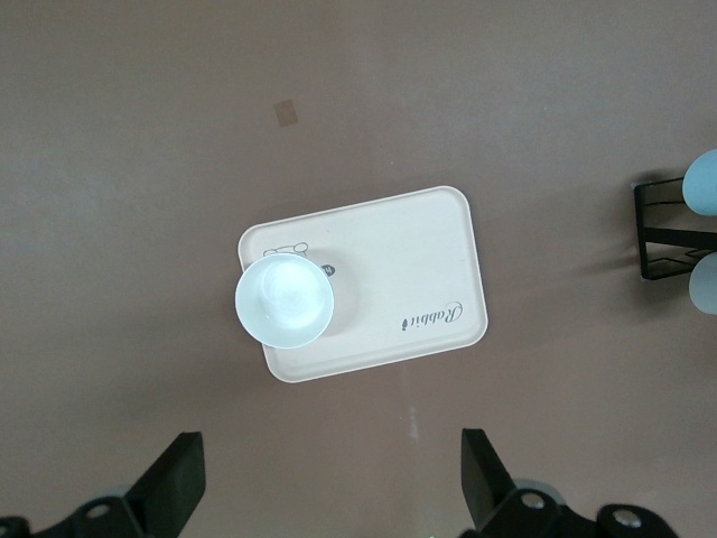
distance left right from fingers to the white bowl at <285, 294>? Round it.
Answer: 9 centimetres left.
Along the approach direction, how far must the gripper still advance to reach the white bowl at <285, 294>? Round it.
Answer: That'd be 40 centimetres.
